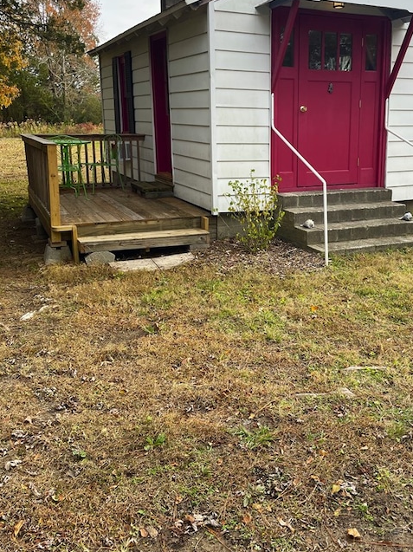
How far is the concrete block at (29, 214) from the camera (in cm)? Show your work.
Edges: (28, 203), (28, 225)
Actual size ≈ 33.6 cm
Size in the image = 225 - 203 = 22 px
Focal length ≈ 540 px
Depth = focal length · actual size / size in the image = 540 · 33.6 / 22 = 824.7 cm
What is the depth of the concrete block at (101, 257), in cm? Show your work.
Edges: (84, 259), (115, 256)
Actual size ≈ 32.1 cm
Size in the image = √((115 - 84)² + (259 - 256)²) = 31 px
Depth = focal length · actual size / size in the image = 540 · 32.1 / 31 = 559.2 cm
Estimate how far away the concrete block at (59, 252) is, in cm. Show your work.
Edges: (43, 255), (71, 255)
Actual size ≈ 29.6 cm
Size in the image = 71 - 43 = 28 px
Depth = focal length · actual size / size in the image = 540 · 29.6 / 28 = 570.9 cm
